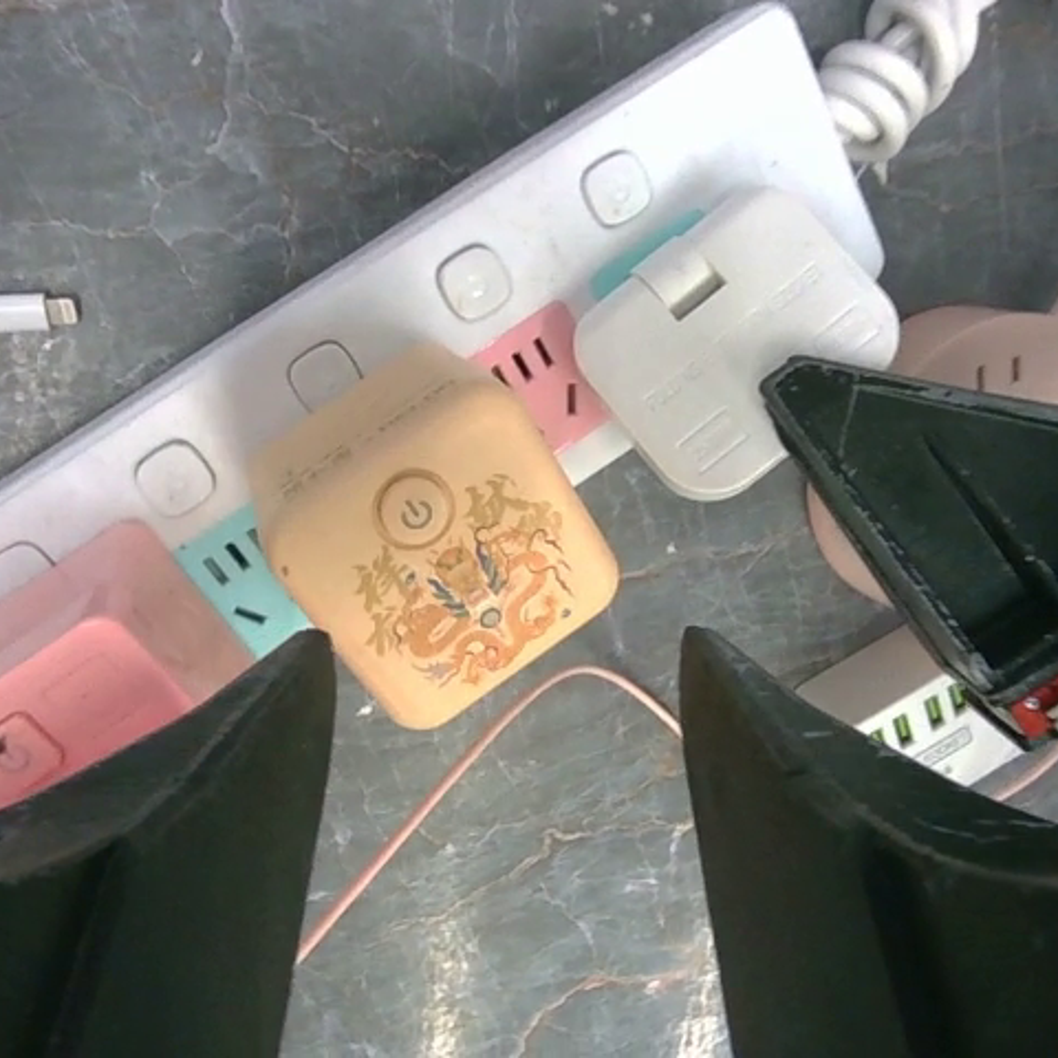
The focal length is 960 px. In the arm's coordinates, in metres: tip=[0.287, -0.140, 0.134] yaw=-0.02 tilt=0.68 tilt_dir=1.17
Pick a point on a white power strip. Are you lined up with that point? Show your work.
White power strip: at (710, 126)
Spot straight below the gripper: (449, 580)
Offset right in the picture ≈ 0.081 m
Offset up in the picture ≈ 0.092 m
Picture right, in the arm's axes = (cos(yaw), sin(yaw)) = (cos(-0.02), sin(-0.02)) = (1.000, -0.020)
Picture up, in the arm's axes = (-sin(yaw), cos(yaw)) = (0.020, 1.000)
Move = offset right × picture right + offset up × picture up = 0.081 × (1.000, -0.020) + 0.092 × (0.020, 1.000) = (0.083, 0.090) m
New position = tip + move = (0.287, -0.140) + (0.083, 0.090) = (0.370, -0.050) m
Distance to move = √(0.083² + 0.090²) = 0.122 m
Lined up (within 0.02 m)? 0.122 ≥ 0.02, so no
